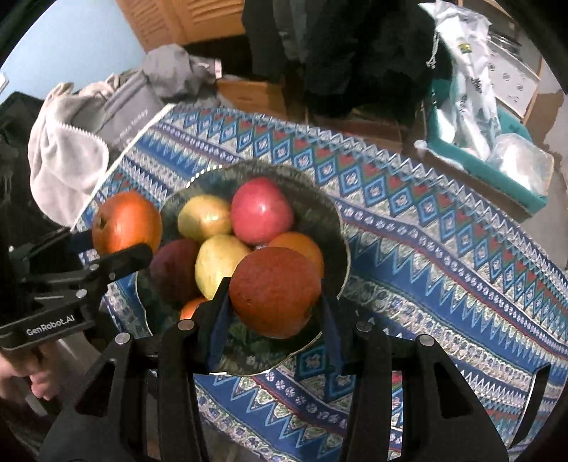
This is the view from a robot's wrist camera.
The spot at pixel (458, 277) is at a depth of 18 centimeters.
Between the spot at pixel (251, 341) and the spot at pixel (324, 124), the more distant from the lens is the spot at pixel (324, 124).
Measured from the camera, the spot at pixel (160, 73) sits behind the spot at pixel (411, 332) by 35 centimeters.
